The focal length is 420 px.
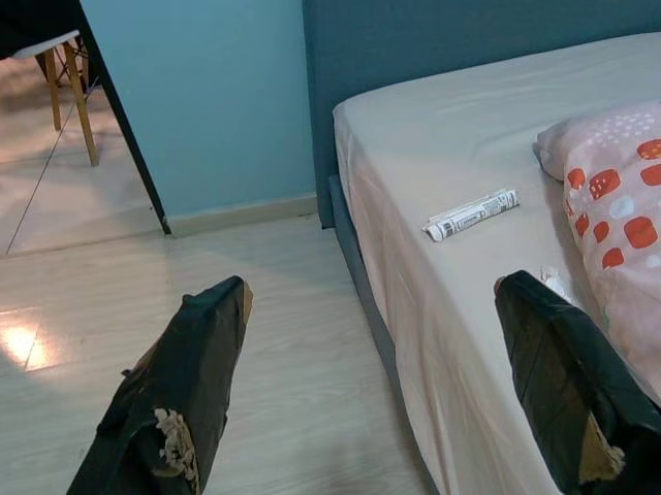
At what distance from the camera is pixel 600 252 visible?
421 millimetres

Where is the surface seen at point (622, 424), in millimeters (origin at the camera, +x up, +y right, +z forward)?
(-26, 42, 61)

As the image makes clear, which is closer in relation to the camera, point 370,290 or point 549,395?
point 549,395

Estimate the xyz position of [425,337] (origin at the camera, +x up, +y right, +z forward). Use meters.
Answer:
(-0.119, 0.115, 0.528)

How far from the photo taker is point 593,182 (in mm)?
482

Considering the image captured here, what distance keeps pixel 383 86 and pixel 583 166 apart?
1.743 ft

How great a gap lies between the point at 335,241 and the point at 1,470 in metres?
0.861

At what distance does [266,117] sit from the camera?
1.022 meters

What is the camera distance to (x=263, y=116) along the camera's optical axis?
1.018 metres

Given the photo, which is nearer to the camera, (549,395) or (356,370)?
(549,395)

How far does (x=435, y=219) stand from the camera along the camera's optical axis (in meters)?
0.578

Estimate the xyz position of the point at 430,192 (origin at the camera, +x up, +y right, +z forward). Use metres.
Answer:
(0.076, 0.145, 0.632)

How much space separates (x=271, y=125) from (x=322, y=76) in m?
0.206

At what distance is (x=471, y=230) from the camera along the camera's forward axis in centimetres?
56.3

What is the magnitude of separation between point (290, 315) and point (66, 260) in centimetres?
68.2

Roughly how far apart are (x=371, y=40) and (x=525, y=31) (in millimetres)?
351

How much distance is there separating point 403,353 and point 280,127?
67.1cm

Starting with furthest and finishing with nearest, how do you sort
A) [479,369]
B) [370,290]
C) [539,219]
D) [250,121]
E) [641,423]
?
[250,121] > [370,290] > [539,219] > [479,369] > [641,423]

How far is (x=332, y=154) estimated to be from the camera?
1010 mm

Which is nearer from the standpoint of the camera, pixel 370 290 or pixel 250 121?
pixel 370 290

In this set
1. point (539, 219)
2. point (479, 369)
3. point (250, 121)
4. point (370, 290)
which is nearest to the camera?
point (479, 369)

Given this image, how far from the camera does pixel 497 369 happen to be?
16.44 inches

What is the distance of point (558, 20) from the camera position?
92.1cm
